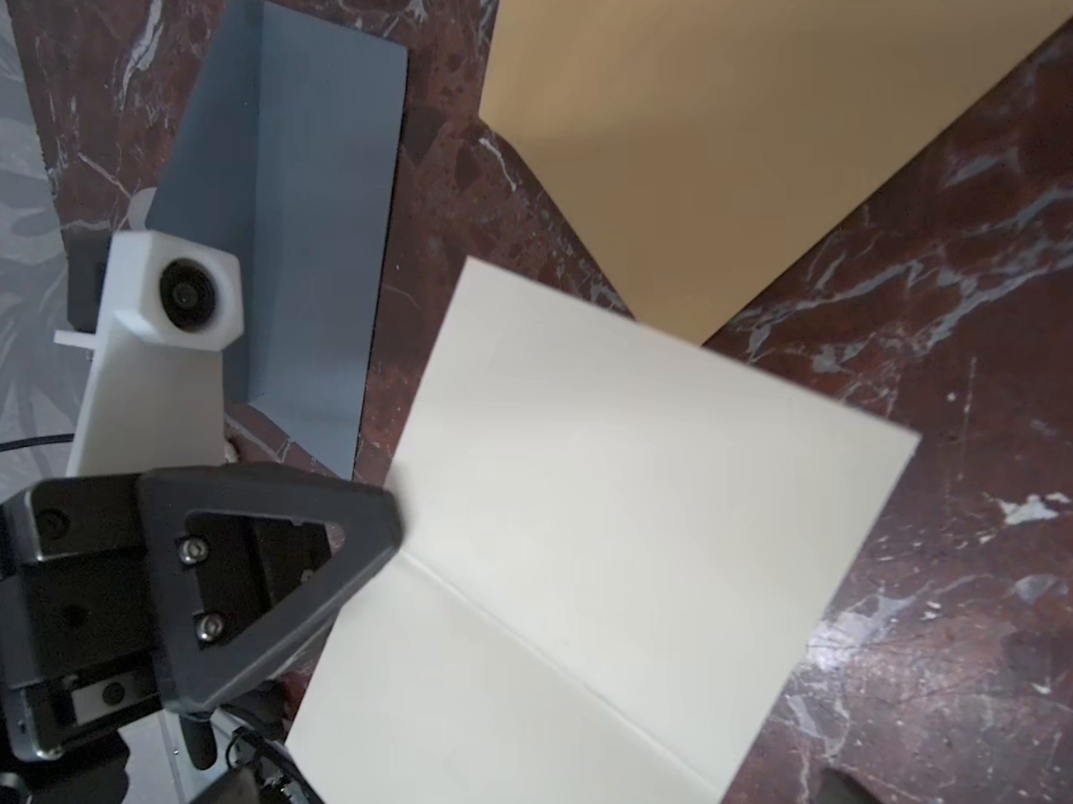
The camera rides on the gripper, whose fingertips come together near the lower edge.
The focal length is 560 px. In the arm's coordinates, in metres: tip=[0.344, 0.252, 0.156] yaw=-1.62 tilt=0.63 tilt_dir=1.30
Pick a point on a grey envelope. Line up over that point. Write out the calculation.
Grey envelope: pixel (276, 185)
Where the gripper would land: (620, 686)
Offset right in the image ≈ -0.284 m
Offset up in the image ≈ 0.120 m
Image right, in the arm's axes = (cos(yaw), sin(yaw)) = (cos(-1.62), sin(-1.62)) = (-0.049, -0.999)
Image up, in the arm's axes = (-sin(yaw), cos(yaw)) = (0.999, -0.049)
Move = offset right * image right + offset up * image up = -0.284 * (-0.049, -0.999) + 0.120 * (0.999, -0.049) = (0.134, 0.278) m
Goal = tip + move = (0.344, 0.252) + (0.134, 0.278) = (0.478, 0.530) m
Length of the move = sqrt(0.134^2 + 0.278^2) = 0.309 m
Lined up before the move (within 0.02 m)? 0.309 >= 0.02, so no
